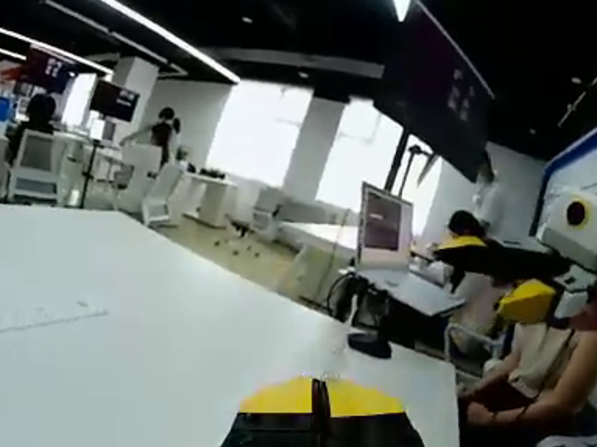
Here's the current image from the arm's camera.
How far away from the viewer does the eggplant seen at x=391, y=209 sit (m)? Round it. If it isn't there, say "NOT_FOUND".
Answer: NOT_FOUND
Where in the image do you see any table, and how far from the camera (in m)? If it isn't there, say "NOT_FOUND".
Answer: x=95, y=363, 0.33 m
